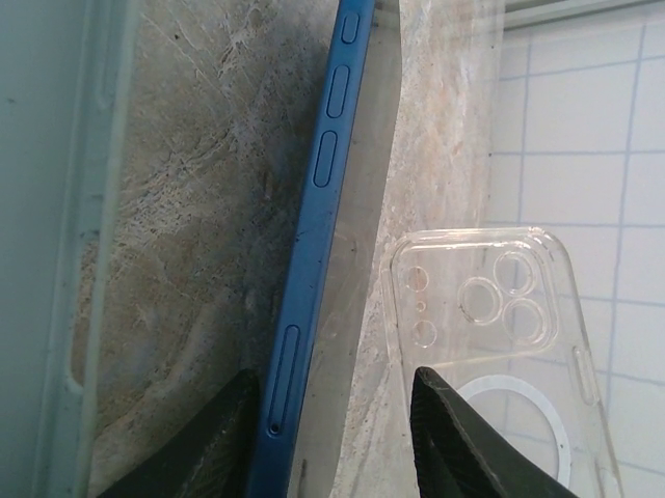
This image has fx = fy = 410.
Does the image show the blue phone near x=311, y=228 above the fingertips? Yes.
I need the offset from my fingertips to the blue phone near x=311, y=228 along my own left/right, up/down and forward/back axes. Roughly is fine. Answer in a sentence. You'd move 5 millimetres to the left, 39 millimetres up and 7 millimetres forward.
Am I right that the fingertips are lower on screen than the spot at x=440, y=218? Yes.
